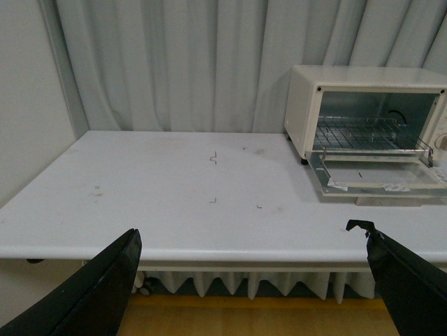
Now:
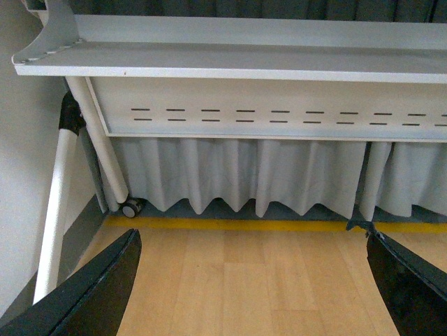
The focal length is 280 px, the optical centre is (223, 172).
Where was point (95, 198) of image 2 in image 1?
hidden
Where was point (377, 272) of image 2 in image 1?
on the gripper
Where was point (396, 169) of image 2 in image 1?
hidden
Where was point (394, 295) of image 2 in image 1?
on the gripper
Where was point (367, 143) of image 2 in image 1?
hidden
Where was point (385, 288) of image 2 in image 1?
on the gripper
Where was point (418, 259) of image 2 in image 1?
on the gripper
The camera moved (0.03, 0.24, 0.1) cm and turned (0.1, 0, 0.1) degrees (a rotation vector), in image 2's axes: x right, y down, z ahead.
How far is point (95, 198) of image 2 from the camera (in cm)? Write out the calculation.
Match in image 1: hidden, so can't triangulate
Depth ~ 90.2 cm
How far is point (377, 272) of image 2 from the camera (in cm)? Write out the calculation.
Match in image 1: it moves with the camera, so can't triangulate
Depth ~ 9.4 cm
